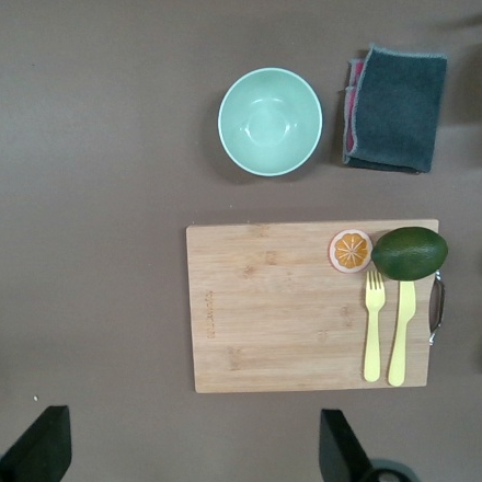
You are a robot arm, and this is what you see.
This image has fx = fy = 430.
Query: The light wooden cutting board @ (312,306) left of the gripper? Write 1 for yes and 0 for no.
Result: 0
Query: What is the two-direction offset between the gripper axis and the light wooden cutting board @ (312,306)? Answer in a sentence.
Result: To line the gripper up with the light wooden cutting board @ (312,306) in its own frame, it should move 13.0 centimeters right and 4.3 centimeters down.
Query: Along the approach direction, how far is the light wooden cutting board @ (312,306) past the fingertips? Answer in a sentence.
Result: The forward offset of the light wooden cutting board @ (312,306) from the gripper's fingertips along the gripper's pointing direction is 40.4 centimeters.
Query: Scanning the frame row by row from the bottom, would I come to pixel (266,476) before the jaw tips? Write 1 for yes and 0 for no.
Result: 1.
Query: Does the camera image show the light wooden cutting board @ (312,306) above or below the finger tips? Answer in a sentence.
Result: In the camera image, the light wooden cutting board @ (312,306) is above the finger tips.
